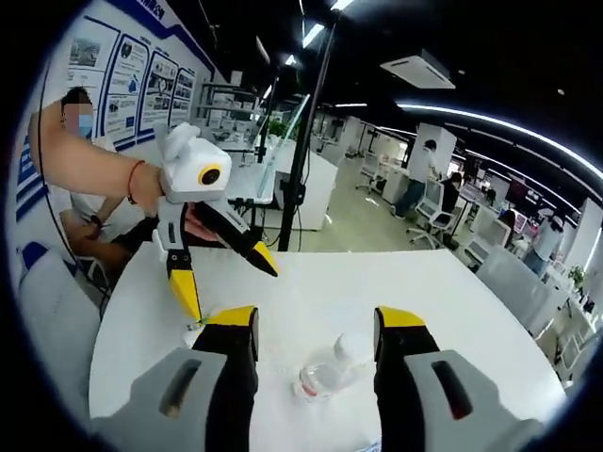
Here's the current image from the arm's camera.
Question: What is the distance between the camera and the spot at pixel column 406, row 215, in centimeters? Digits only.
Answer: 342.8

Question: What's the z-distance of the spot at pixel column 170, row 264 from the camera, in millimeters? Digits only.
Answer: 141

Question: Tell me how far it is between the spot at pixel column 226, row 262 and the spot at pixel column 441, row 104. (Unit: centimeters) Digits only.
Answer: 484.7

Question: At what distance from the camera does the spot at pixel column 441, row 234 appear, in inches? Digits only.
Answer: 108.1

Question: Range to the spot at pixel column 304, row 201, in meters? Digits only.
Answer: 2.022

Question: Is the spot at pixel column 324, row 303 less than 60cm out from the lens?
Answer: yes

